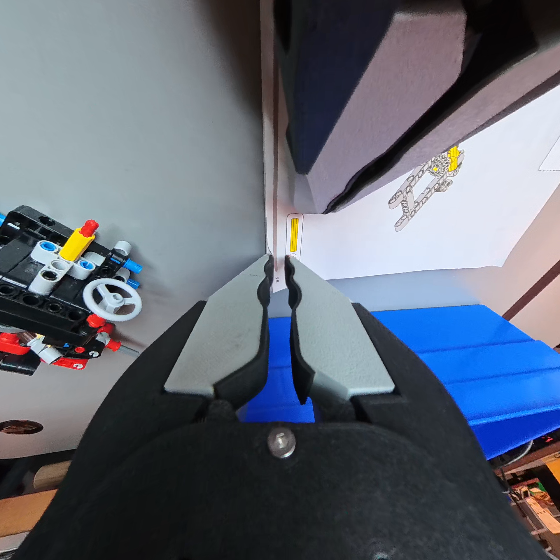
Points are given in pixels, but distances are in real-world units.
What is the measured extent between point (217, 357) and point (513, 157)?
198mm

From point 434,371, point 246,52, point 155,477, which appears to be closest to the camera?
point 155,477

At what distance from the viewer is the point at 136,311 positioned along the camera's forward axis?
11.1 centimetres

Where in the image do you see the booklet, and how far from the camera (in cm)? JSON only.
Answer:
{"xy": [363, 248], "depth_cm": 16.6}

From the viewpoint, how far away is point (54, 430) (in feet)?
0.832

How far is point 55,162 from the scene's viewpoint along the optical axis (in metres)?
0.106

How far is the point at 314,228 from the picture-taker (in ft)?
0.489

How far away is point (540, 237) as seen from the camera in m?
0.196

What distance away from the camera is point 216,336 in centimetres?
8.0

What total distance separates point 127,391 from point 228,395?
0.027m

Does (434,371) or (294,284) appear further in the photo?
(434,371)

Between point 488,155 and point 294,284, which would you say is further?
point 488,155

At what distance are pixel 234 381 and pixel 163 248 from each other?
0.351 feet

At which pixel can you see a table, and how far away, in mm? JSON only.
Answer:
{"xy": [136, 121], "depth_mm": 102}

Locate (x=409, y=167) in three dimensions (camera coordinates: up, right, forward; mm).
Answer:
(42, 49, 89)

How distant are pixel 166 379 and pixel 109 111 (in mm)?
112

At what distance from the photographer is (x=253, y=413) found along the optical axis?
128 millimetres

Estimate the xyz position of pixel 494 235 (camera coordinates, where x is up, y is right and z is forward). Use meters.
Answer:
(0.033, 0.162, 0.177)

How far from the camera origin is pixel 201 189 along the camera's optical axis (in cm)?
12.5
